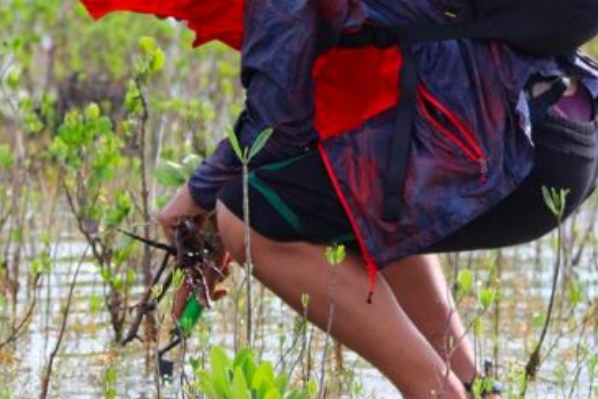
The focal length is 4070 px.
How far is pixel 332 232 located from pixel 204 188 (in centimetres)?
37

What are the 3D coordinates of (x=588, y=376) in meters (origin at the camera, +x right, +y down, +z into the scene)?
(0.62, 0.38, 8.65)

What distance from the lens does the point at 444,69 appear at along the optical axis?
23.8ft

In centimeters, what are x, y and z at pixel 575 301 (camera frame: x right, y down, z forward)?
(58, 21, 854)

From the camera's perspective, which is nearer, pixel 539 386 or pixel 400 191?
pixel 400 191

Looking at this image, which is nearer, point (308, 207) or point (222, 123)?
point (308, 207)

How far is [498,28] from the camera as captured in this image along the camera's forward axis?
724 centimetres

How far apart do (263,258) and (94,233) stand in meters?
1.79

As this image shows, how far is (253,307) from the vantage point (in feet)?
30.7

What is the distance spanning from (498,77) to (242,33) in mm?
585

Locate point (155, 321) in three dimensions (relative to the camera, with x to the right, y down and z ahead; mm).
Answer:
(-309, 262, 8778)

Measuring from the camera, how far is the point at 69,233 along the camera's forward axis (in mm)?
10852

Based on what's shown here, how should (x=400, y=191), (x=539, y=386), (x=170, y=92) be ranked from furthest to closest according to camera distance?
1. (x=170, y=92)
2. (x=539, y=386)
3. (x=400, y=191)

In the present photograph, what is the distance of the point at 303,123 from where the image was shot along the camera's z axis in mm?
7242

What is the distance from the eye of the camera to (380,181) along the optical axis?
7265 mm

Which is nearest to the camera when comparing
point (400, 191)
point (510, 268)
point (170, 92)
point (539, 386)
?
point (400, 191)

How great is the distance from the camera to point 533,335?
933 centimetres

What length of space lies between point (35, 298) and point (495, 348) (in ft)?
3.28

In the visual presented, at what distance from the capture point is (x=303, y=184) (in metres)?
7.44

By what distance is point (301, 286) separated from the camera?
24.9 ft

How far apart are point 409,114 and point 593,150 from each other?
68 cm

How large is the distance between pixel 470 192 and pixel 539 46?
0.96 ft

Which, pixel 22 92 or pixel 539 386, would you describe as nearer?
pixel 539 386
